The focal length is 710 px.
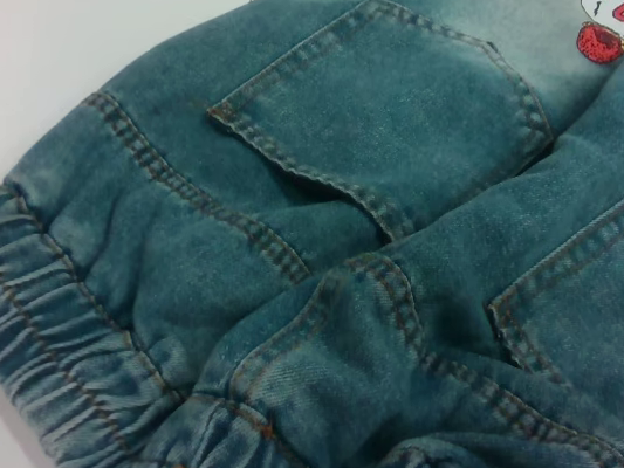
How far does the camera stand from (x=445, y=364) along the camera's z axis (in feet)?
0.824

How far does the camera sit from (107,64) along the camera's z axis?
1.077ft

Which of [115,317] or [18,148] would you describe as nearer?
[115,317]

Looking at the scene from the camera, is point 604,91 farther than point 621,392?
Yes

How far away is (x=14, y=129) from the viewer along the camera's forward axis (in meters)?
0.302

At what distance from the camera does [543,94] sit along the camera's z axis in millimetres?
345

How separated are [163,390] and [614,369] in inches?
6.30

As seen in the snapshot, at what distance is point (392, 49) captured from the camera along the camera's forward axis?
0.345 metres

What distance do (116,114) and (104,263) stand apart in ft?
0.226

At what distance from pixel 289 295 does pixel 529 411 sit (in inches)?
3.53

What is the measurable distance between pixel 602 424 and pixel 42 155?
0.224 m

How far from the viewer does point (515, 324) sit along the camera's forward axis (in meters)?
0.264

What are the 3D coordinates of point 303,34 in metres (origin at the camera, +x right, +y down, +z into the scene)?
(-0.004, -0.096, 0.341)

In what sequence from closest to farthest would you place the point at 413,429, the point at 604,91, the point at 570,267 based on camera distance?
the point at 413,429
the point at 570,267
the point at 604,91

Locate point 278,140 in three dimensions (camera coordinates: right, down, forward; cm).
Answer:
(-1.5, -4.0, 30.6)

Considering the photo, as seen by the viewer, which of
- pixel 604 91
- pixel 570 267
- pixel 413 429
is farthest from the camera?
pixel 604 91

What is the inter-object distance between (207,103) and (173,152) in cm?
3.0

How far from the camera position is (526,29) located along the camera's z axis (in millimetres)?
370

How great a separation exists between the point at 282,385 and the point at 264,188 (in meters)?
0.094

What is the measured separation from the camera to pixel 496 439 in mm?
237

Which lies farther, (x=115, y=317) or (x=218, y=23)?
(x=218, y=23)

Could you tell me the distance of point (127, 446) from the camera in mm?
229

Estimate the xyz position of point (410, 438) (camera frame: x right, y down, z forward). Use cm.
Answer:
(3.2, 6.7, 23.6)
